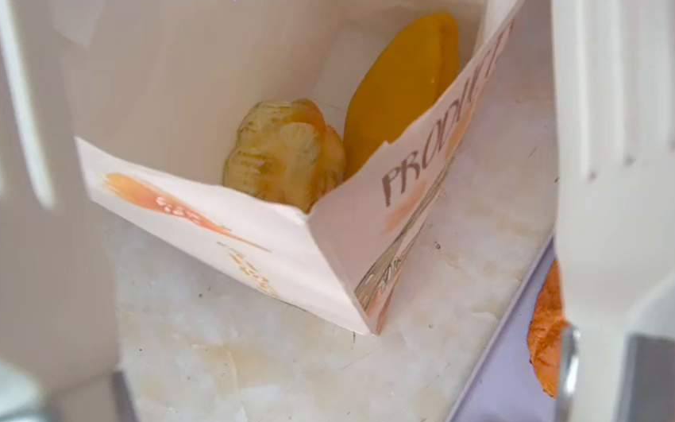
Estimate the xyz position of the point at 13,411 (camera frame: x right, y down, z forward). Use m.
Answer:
(-0.032, 0.019, 0.055)

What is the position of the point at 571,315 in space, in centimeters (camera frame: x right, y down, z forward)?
(3.0, 1.3, 6.6)

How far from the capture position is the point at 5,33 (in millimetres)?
58

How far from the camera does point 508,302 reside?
346 mm

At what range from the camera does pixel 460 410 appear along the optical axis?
33.1 centimetres

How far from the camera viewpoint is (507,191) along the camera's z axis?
1.200 feet

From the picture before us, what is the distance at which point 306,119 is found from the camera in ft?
1.000

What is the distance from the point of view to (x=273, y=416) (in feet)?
1.165

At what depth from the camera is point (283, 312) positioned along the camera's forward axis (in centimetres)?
37.3

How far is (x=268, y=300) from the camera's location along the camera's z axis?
0.377m

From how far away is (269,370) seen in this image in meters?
0.364
